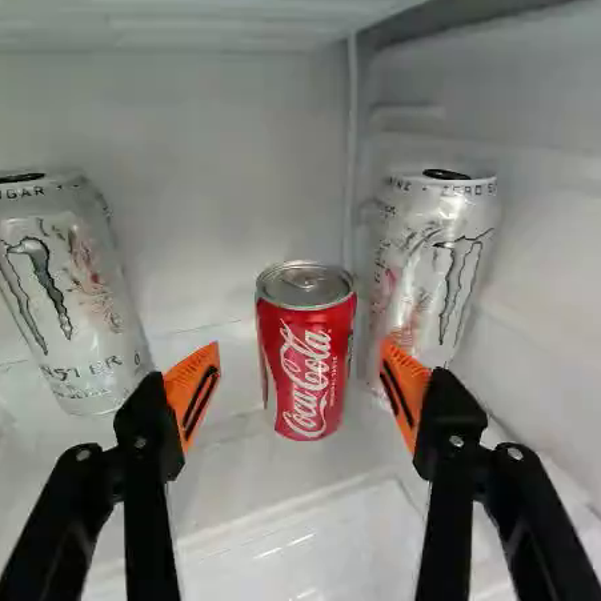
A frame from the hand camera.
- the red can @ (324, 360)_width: 5.0 cm.
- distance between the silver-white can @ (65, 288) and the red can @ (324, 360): 14.6 cm.
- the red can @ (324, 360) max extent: 11.0 cm.
